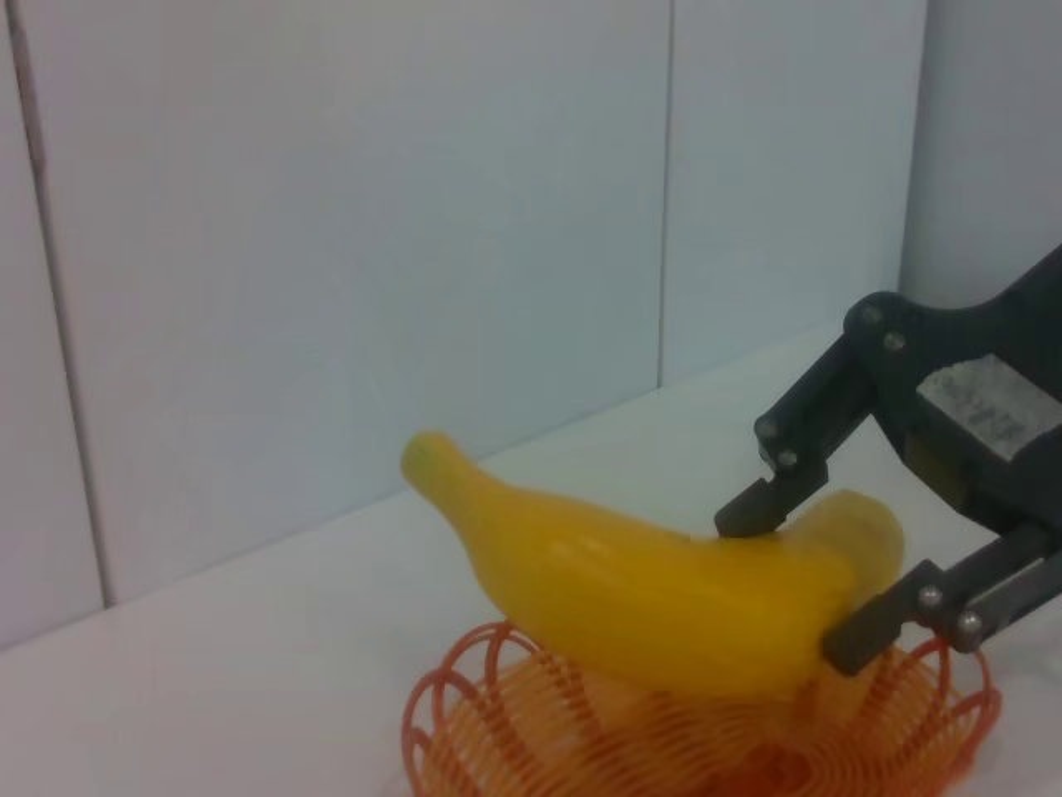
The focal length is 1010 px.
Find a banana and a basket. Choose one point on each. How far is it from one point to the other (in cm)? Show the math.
Banana: pixel (732, 643), depth ≈ 24.9 cm
Basket: pixel (536, 726), depth ≈ 32.9 cm
Gap in the image plane ≈ 6.5 cm
Depth gap = 32.9 - 24.9 = 8.0 cm
Straight-line distance = sqrt(gap in the image plane^2 + depth gap^2) = sqrt(6.5^2 + 8.0^2) = 10.3 cm
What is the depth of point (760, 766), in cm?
32.1
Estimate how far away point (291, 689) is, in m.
0.373
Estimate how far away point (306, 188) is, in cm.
44.4
